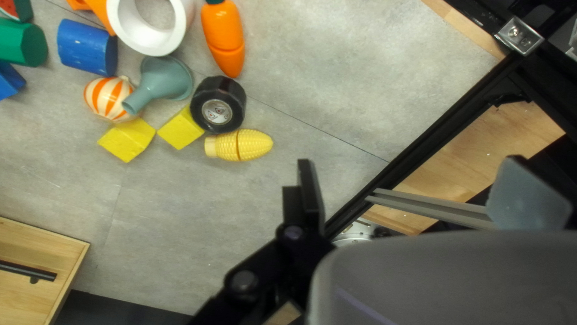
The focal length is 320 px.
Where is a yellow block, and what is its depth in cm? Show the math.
Position in the image: (181, 128)
Endpoints: (172, 118), (192, 142)
Size in the image = √((192 − 172)² + (142 − 118)²) = 31 px
Real size ≈ 3.3 cm
Depth = focal length × real size / size in the image = 320 × 3.3 / 31 = 34.1 cm
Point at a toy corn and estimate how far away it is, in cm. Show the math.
Position in the image: (239, 145)
Endpoints: (204, 145), (273, 145)
Size in the image = 273 − 204 = 69 px
Real size ≈ 7.9 cm
Depth = focal length × real size / size in the image = 320 × 7.9 / 69 = 36.6 cm
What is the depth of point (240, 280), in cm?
9.4
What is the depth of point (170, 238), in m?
0.547
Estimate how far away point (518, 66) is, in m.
0.300
